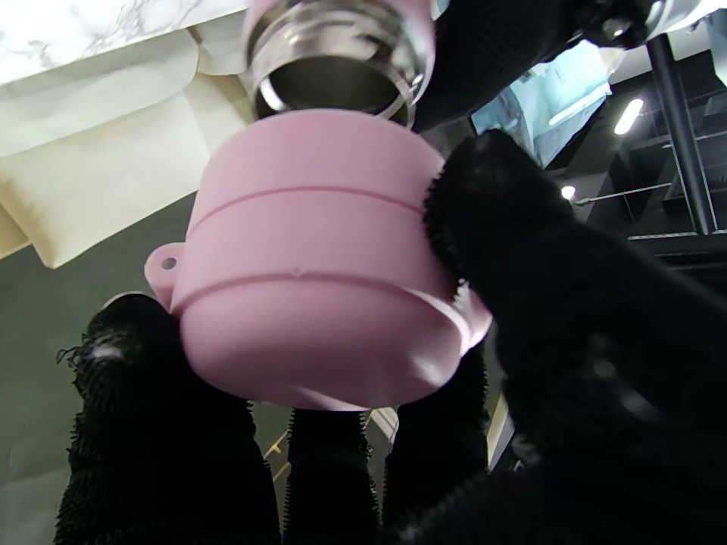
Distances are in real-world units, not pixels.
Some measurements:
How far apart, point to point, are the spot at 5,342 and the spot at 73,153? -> They're about 263 mm apart.
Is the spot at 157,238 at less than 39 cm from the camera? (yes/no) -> no
